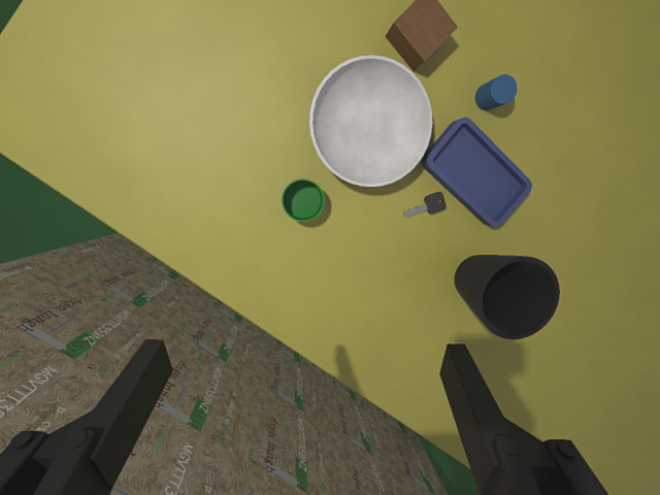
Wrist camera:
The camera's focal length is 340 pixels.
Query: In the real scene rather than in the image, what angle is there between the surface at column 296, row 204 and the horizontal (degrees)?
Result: 0
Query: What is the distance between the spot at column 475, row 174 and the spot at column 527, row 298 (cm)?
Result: 14.9
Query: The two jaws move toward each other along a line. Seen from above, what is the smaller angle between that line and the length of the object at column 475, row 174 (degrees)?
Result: 39
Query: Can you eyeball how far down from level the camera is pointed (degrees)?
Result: 78
